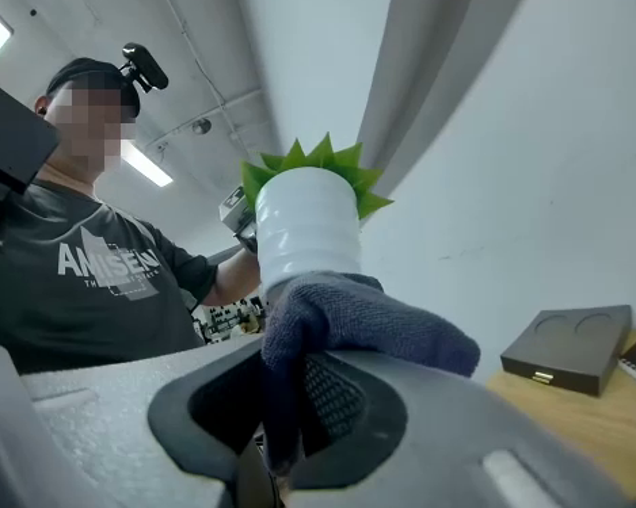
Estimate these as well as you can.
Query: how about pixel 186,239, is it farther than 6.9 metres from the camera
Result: No.
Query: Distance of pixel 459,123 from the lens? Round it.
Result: About 0.4 metres.
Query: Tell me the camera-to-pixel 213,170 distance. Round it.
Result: About 2.5 metres.
